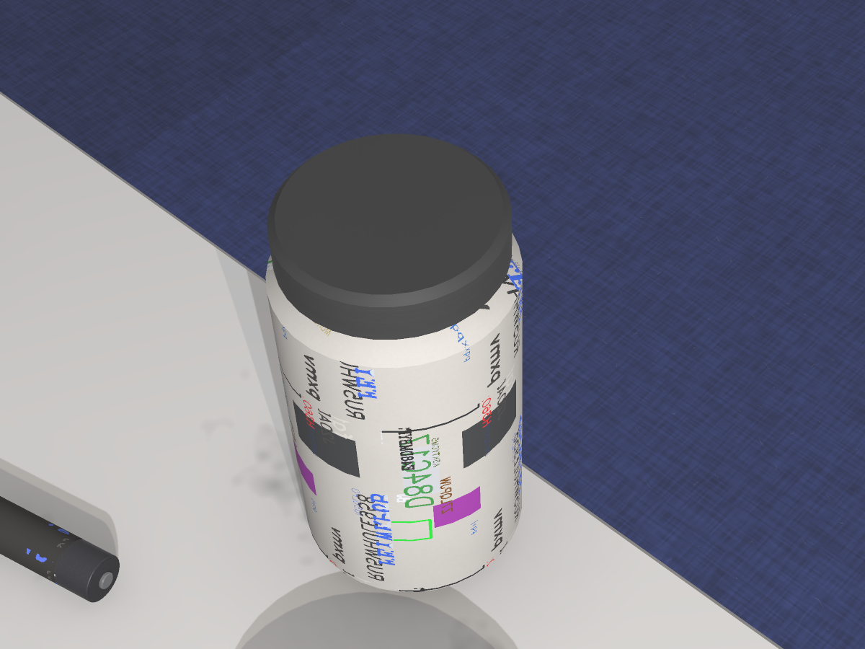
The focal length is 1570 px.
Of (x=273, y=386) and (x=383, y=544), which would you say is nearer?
(x=383, y=544)

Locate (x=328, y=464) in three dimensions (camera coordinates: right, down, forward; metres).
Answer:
(-0.026, 0.035, 0.398)

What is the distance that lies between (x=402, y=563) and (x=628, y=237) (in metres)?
1.359

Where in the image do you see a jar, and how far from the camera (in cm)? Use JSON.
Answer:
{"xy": [401, 356], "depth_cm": 35.9}

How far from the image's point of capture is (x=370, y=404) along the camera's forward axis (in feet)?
1.214

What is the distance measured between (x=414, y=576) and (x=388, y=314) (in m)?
0.104

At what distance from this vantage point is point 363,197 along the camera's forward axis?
368mm

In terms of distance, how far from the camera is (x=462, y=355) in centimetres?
36.3

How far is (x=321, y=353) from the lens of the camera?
1.190ft

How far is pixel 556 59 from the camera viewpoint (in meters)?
1.961

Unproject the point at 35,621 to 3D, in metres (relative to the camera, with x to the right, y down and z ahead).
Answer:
(-0.111, 0.083, 0.437)

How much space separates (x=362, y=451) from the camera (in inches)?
15.16

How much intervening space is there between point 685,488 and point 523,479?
3.573 ft

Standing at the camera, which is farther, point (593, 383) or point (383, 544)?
point (593, 383)

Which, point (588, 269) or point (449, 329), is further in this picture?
point (588, 269)

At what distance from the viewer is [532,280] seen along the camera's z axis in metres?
1.713

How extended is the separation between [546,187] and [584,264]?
0.422 ft

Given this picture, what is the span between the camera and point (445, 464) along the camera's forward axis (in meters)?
0.390
